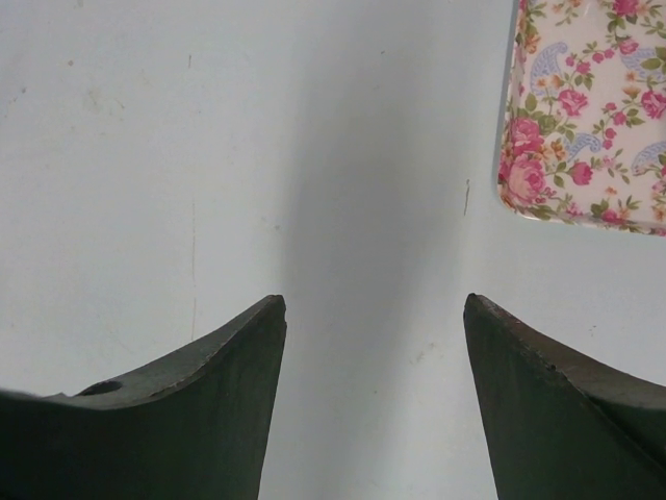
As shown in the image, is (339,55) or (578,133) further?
(339,55)

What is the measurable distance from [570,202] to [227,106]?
0.859 feet

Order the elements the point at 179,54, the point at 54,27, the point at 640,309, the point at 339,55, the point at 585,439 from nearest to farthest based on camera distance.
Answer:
the point at 585,439
the point at 640,309
the point at 339,55
the point at 179,54
the point at 54,27

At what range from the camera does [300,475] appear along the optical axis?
324 mm

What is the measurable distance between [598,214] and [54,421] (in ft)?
1.04

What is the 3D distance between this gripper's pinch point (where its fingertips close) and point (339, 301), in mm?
177

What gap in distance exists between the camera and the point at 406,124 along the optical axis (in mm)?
321

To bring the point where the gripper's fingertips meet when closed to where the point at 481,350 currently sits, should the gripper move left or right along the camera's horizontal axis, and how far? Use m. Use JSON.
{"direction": "right", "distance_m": 0.028}

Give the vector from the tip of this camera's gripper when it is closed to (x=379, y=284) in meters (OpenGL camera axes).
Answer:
(0.020, -0.007, -0.170)

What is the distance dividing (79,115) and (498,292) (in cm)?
35.8

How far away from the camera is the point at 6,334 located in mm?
386

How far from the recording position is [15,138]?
0.40 metres

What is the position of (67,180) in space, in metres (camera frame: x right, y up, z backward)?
(-0.213, 0.056, -0.382)

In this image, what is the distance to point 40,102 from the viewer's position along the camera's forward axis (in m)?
0.39

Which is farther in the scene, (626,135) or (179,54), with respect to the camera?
(179,54)

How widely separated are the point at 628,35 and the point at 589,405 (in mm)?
325

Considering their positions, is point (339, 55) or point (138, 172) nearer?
point (339, 55)

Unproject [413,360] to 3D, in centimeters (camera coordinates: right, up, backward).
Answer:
(5.7, -7.8, -31.0)

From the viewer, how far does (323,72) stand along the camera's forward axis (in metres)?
0.34

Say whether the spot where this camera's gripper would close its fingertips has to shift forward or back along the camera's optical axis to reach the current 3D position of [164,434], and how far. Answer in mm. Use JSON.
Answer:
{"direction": "back", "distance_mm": 81}

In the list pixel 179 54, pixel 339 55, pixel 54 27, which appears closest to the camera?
pixel 339 55

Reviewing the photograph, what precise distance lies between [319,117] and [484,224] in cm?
14.4

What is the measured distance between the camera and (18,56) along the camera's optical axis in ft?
1.31

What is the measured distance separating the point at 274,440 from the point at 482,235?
0.21 m

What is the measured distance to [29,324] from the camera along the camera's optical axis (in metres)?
0.38

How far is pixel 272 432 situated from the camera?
0.33 metres

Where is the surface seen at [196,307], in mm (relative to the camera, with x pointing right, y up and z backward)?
(-102, -44, -350)
